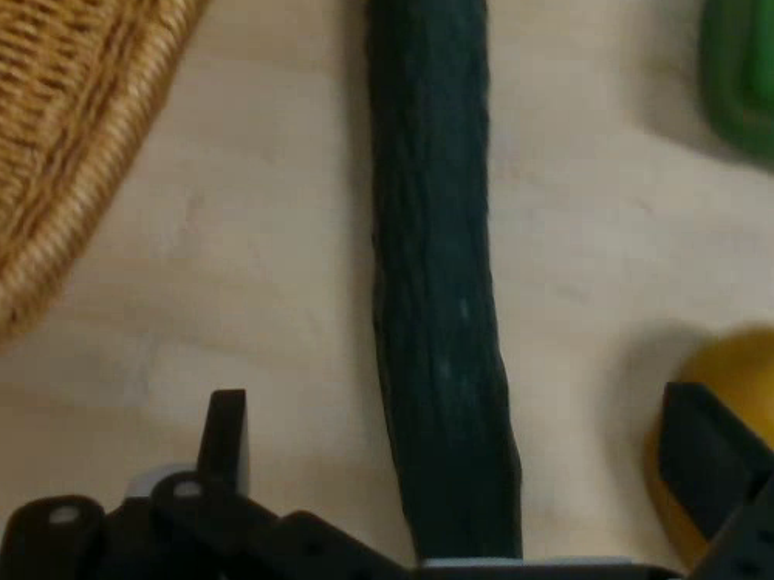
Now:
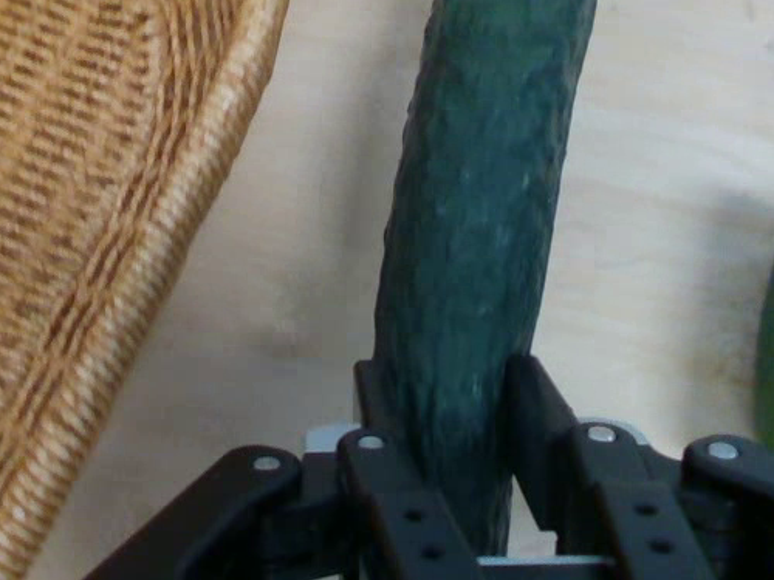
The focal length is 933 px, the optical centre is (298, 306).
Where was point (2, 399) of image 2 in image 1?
[65, 105]
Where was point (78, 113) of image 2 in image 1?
out of view
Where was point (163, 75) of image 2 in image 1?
out of view
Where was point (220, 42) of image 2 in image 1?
out of view
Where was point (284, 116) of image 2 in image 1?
out of view
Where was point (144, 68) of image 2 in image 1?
out of view
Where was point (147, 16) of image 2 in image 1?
out of view
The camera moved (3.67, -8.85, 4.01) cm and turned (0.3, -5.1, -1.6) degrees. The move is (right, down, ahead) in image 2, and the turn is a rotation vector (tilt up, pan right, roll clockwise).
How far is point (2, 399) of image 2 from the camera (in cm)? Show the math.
Match in image 1: (65, 105)
Lens distortion: small
Without the rotation = (65, 105) rotated by (-0.3, 5.1, 1.6) degrees = (157, 108)
Shift in y = 108 − 399 = -291 px
Pixels from centre = 108 − 306 = -198 px
Depth = (focal length × move down − pixels from centre × move ahead) ÷ shift = (933 × (-8.85) − (-198) × 4.01) ÷ (-291) = (-8257.05 − (-793.98)) ÷ (-291) = -7463.07 ÷ (-291) = 25.6 cm
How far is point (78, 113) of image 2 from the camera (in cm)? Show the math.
Match in image 1: out of view, so can't triangulate
Depth by eye ≈ 28.1 cm
